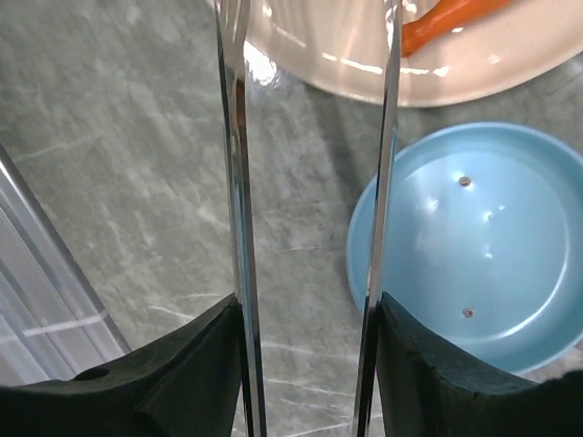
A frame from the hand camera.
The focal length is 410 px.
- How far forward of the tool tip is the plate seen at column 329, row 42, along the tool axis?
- About 0.093 metres, forward only.
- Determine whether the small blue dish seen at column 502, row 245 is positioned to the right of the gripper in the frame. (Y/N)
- Y
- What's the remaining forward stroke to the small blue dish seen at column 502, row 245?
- Roughly 0.046 metres.
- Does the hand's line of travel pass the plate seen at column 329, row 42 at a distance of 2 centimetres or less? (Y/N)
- N
